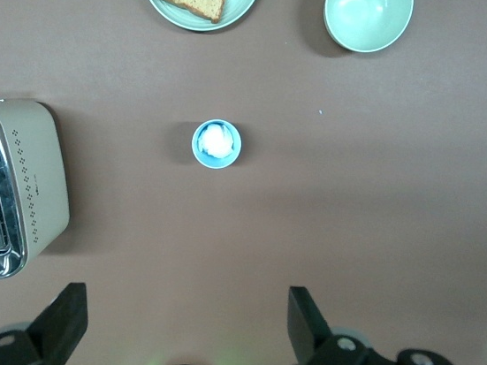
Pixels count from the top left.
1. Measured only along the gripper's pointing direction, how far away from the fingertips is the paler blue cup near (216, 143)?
Around 17.1 in forward.
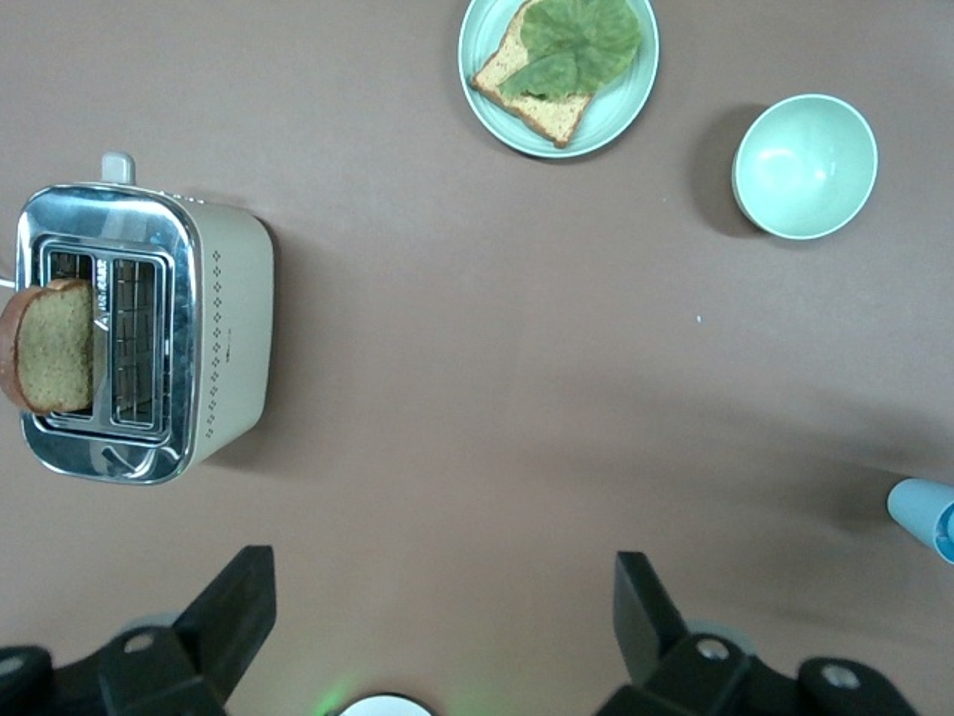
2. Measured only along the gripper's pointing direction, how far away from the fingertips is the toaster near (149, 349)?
Around 12.8 in forward.
